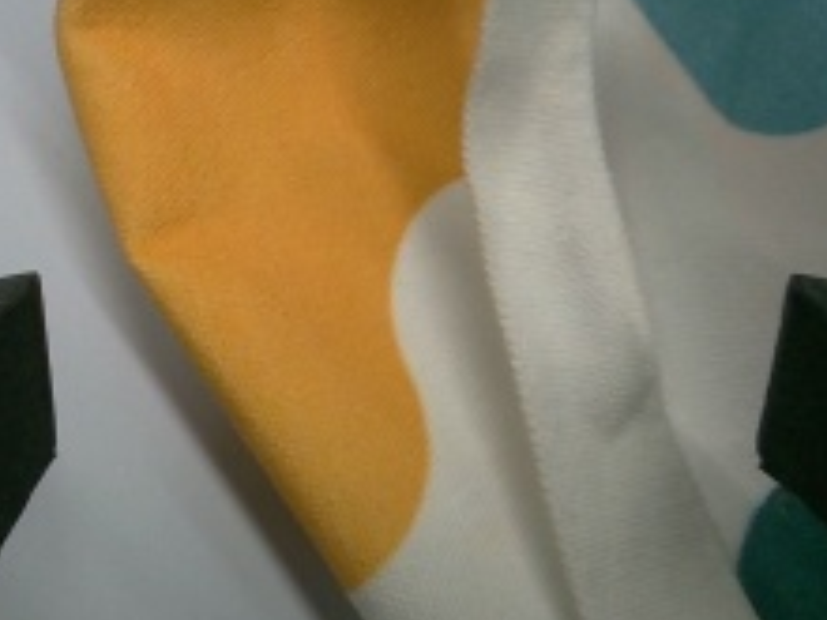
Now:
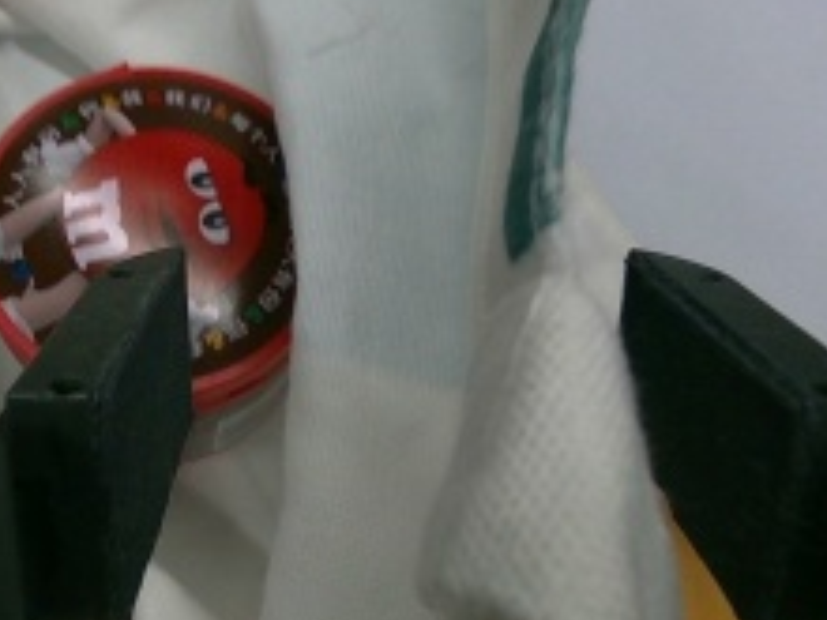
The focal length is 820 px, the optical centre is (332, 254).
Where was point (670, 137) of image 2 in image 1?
out of view
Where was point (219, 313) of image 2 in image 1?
out of view
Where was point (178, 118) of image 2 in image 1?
out of view
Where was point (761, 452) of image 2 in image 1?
on the gripper
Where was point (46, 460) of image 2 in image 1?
on the gripper
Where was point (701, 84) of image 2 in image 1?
out of view
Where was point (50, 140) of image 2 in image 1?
out of view
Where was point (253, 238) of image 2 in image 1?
out of view
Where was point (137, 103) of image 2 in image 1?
out of view
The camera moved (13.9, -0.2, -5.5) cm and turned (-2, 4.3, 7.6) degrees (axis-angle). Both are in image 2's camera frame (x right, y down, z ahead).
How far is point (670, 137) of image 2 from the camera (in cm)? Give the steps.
In image 1: out of view, so can't triangulate
Depth by eye ≈ 26.4 cm
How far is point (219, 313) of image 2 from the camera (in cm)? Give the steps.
In image 1: out of view, so can't triangulate
Depth by eye ≈ 13.7 cm
